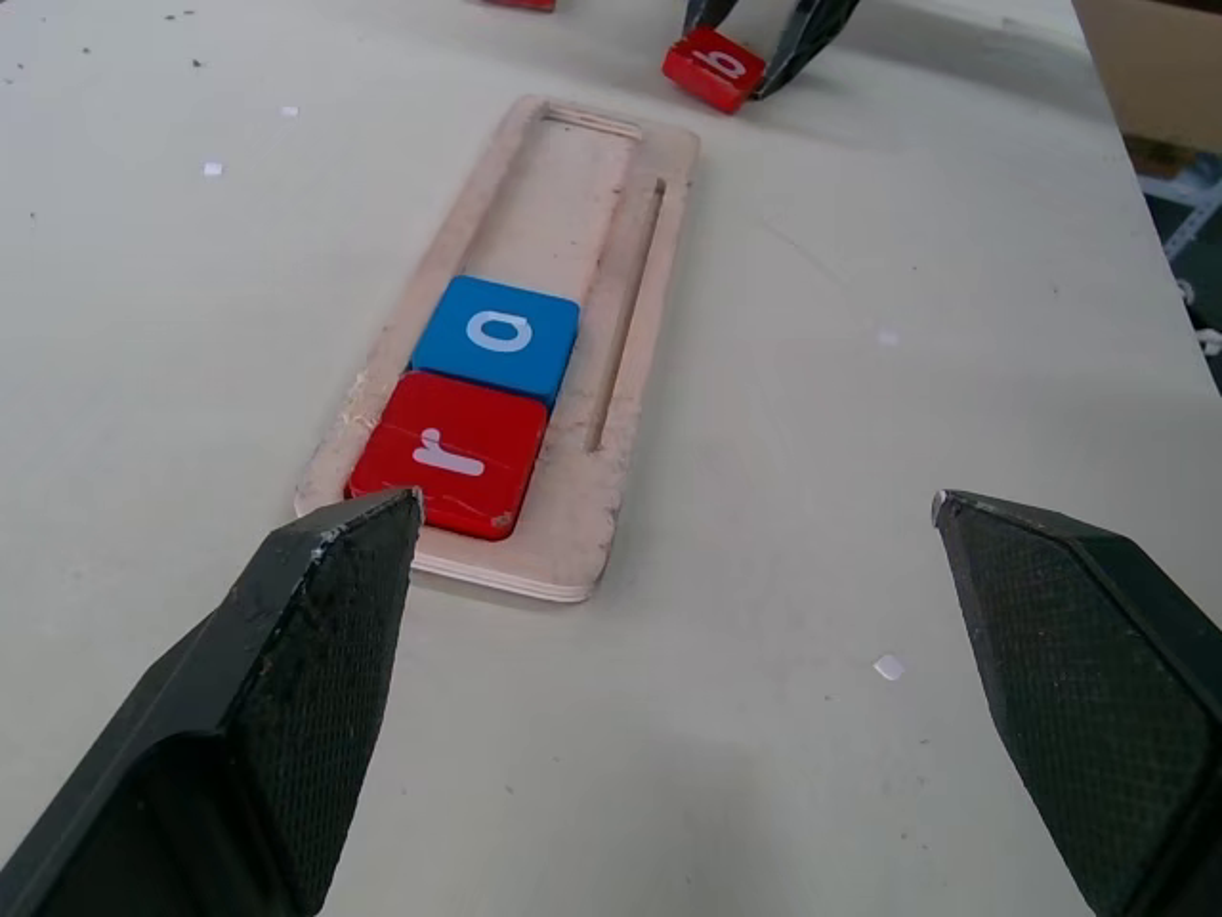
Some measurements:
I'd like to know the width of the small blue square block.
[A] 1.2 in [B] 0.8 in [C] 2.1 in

A

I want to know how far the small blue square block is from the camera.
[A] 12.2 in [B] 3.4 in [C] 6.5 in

C

